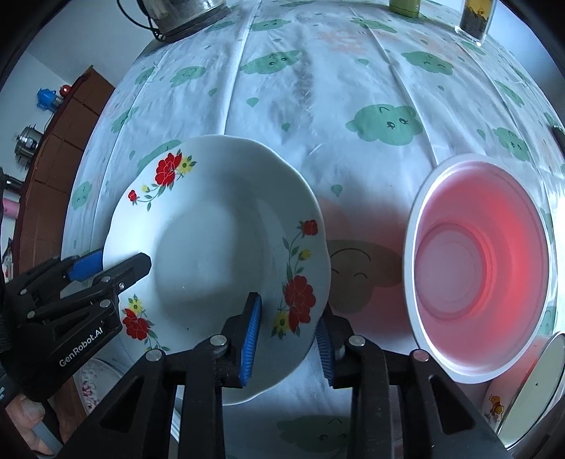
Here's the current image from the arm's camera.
Relative to the camera, the surface at x=119, y=178 sits at a depth of 7.4 inches.
In this image, the depth of the surface at x=242, y=131 is roughly 6.3 inches.
From the viewpoint of this photo, the surface at x=284, y=186 is 4.6 inches away.
From the surface at x=261, y=344 to the surface at x=119, y=178 it is 9.1 inches.
Between the surface at x=404, y=78 and the surface at x=420, y=311, the more distant from the lens is the surface at x=404, y=78.
The range from the camera to the surface at x=261, y=344 is 4.5 inches.
A string stretched from the surface at x=420, y=311 to the surface at x=404, y=78 would measure 8.2 inches.
The 3D distance between the surface at x=242, y=131 and the surface at x=284, y=186 comes to 3.3 inches.
